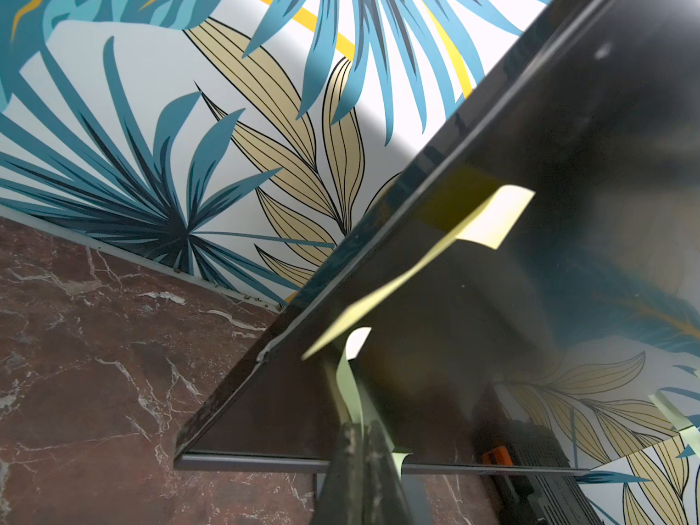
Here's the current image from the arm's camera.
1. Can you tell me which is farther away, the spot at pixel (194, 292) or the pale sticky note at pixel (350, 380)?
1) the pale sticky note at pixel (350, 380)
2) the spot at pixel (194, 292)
2
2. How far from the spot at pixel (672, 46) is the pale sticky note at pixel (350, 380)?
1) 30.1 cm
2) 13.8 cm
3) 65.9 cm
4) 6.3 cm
2
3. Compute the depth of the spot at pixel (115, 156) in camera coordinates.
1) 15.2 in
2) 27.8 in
1
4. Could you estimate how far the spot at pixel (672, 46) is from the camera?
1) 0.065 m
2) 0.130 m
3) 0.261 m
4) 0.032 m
1
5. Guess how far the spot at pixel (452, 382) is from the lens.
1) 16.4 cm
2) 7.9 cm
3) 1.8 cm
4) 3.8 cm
1
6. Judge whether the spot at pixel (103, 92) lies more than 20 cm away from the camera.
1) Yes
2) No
1
